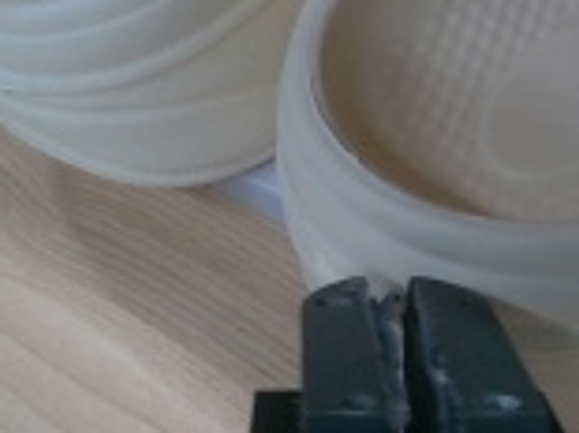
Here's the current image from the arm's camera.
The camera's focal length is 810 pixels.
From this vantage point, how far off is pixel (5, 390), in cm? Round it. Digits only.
18
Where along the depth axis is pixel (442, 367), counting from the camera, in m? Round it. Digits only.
0.08
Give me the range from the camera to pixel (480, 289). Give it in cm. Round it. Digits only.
10
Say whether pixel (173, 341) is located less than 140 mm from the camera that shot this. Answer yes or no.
No.
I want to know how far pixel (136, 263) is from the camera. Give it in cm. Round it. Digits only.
19
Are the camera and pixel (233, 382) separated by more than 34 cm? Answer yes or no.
No.
